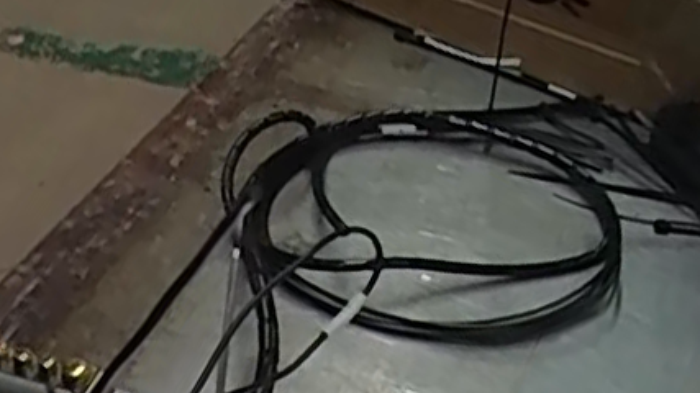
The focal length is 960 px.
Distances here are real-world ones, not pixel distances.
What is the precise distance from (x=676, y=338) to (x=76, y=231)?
29.8 centimetres

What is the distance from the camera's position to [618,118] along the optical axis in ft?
1.881

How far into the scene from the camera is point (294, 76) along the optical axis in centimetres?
61.9

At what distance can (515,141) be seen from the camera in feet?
1.785

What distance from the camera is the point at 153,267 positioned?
0.468 m

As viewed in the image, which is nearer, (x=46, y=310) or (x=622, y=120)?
(x=46, y=310)

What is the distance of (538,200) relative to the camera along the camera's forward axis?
506 millimetres

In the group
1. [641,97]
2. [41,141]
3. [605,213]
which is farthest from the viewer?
[41,141]

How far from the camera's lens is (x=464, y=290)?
0.458 meters

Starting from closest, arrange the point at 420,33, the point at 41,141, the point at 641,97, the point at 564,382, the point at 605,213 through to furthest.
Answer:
the point at 564,382, the point at 605,213, the point at 641,97, the point at 420,33, the point at 41,141

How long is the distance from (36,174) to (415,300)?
1295mm

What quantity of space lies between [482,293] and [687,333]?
3.71 inches

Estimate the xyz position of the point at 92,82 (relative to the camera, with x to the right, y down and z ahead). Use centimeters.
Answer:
(-48.2, -21.4, 179.5)

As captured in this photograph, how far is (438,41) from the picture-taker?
647 mm

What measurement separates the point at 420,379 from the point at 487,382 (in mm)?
29

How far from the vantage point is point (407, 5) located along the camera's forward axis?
2.144 ft

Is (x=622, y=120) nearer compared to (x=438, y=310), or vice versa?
(x=438, y=310)

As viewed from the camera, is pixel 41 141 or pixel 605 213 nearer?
pixel 605 213

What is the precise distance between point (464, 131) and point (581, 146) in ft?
0.221

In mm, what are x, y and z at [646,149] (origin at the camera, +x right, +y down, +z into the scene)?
(167, -26, 544)

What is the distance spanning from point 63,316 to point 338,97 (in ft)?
0.756

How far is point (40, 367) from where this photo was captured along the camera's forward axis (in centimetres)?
37.6

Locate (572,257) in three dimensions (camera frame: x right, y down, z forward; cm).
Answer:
(11.1, 3.1, 47.7)
